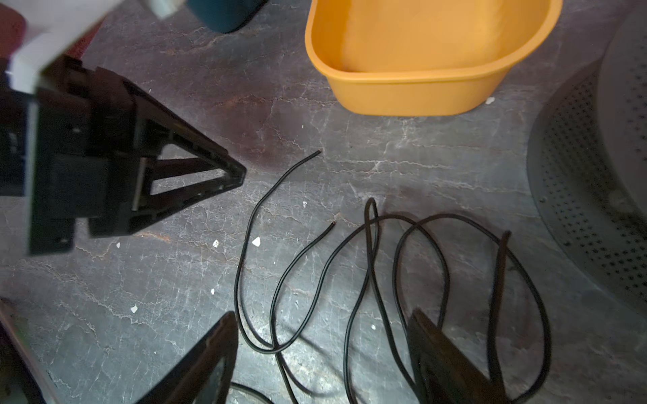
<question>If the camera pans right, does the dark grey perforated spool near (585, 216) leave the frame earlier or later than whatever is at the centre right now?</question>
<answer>later</answer>
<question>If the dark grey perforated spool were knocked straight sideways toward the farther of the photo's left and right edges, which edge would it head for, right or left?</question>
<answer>left</answer>
